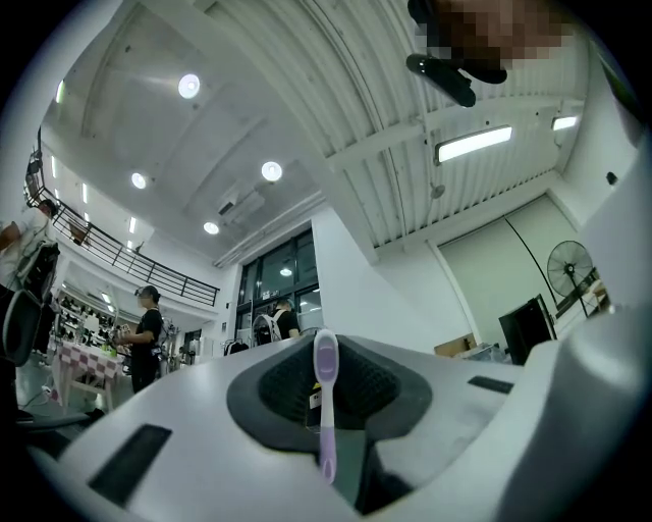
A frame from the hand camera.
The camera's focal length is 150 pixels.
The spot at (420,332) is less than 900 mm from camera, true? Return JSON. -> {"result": false}
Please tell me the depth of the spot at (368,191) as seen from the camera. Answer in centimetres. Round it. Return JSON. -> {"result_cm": 190}
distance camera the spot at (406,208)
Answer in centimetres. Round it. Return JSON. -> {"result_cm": 220}
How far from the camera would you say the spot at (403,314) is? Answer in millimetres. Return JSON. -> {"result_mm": 2274}
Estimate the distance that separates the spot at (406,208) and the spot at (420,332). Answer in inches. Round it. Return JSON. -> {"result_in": 77}
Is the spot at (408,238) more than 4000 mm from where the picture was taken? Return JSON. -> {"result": false}
